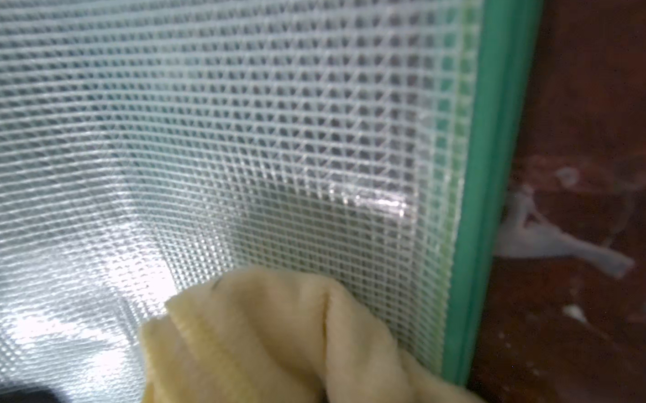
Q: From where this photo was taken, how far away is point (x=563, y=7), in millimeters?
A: I'd estimate 42 millimeters.
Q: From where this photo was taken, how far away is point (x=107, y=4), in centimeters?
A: Roughly 8.1 centimeters.
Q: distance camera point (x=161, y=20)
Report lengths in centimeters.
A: 7.7 centimeters, roughly.
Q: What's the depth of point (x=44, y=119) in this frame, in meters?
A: 0.101 meters.
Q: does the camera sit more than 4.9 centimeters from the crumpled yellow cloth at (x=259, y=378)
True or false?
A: True.
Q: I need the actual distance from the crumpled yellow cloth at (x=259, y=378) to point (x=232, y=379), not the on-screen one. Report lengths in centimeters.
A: It comes to 0.6 centimeters.
